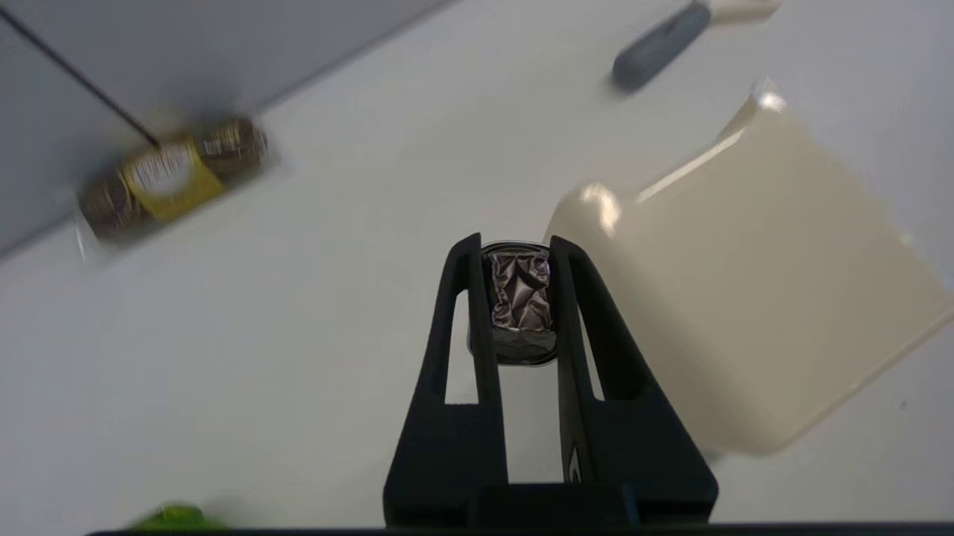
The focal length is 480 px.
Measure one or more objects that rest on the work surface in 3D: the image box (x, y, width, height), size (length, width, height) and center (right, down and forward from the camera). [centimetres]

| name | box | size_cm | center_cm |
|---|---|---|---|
| brown packaged food roll | [78, 117, 189, 123] | [11.3, 3.4, 3.3] | [-18.5, -5.3, 30.4] |

